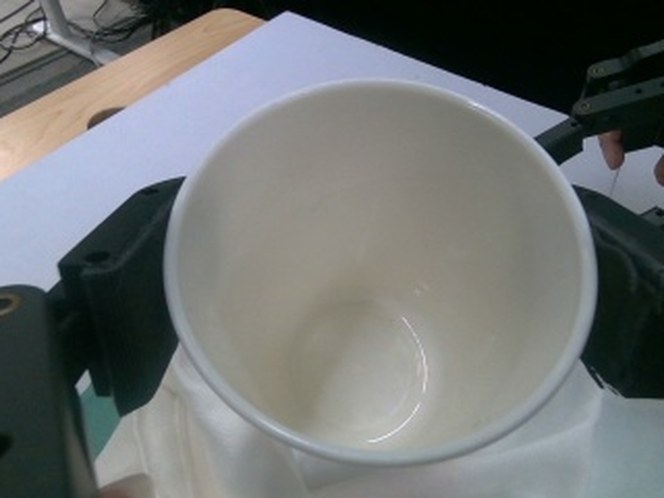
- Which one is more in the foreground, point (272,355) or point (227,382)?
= point (227,382)
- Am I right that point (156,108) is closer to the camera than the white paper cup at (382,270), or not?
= No
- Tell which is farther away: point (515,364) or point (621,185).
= point (621,185)
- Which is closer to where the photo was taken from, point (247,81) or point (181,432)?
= point (181,432)
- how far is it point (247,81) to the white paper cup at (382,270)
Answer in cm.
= 34.7
